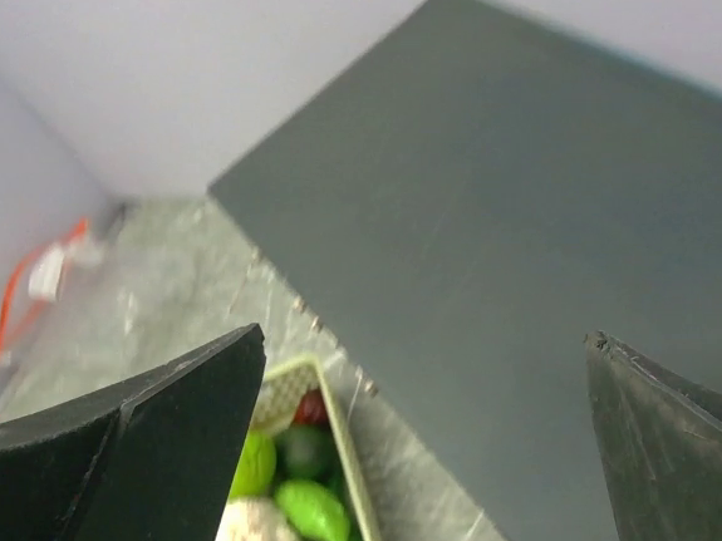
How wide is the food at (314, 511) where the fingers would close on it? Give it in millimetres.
43 mm
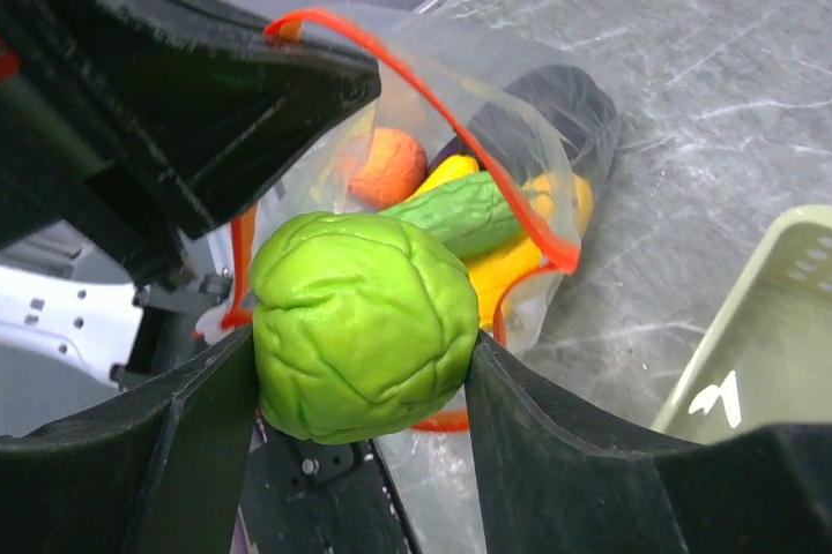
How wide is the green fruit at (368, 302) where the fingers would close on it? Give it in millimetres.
59 mm
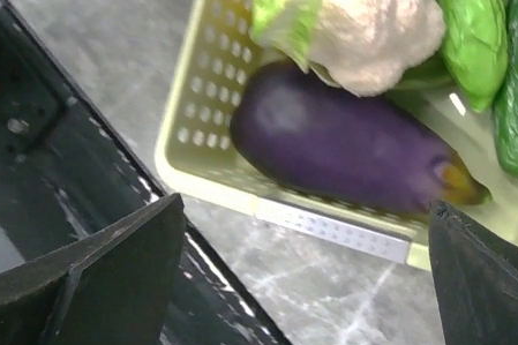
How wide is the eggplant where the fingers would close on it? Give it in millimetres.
60 mm
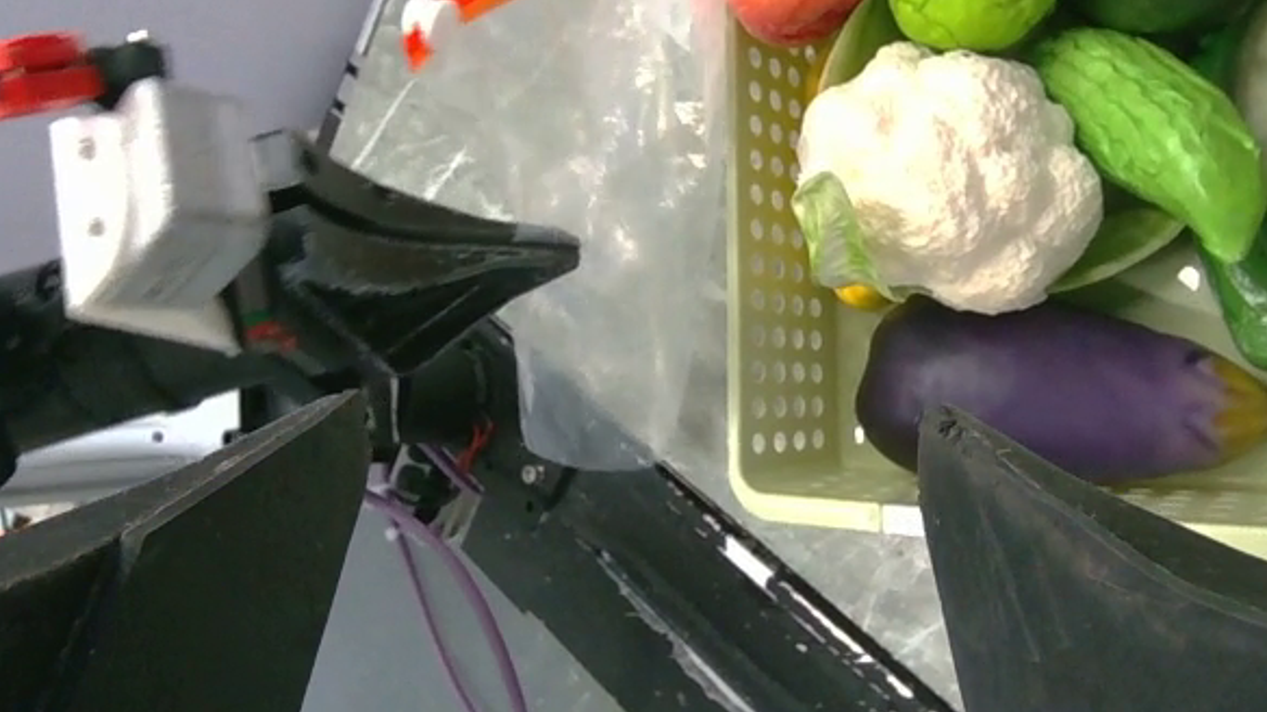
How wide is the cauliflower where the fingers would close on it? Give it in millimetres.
103 mm
